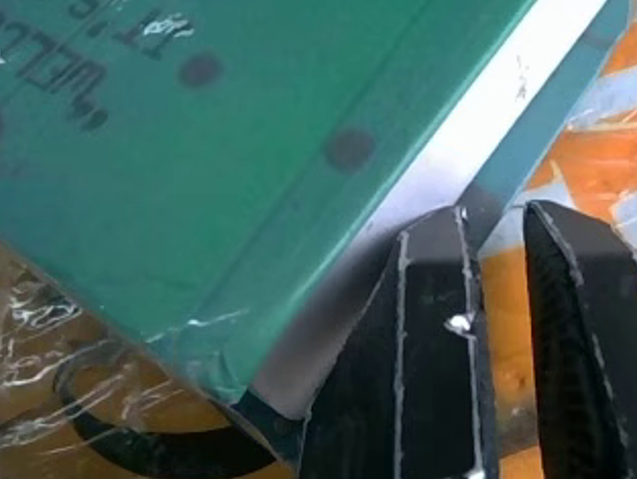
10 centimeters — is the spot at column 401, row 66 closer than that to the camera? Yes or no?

Yes.

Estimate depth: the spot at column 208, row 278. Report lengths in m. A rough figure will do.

0.08 meters.

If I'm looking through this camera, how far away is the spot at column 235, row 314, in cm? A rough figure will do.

7 centimeters.

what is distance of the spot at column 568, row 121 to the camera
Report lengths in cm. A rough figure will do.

11 centimeters.

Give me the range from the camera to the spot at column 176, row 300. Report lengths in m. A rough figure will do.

0.08 meters.

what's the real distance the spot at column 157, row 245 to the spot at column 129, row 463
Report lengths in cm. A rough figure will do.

5 centimeters.

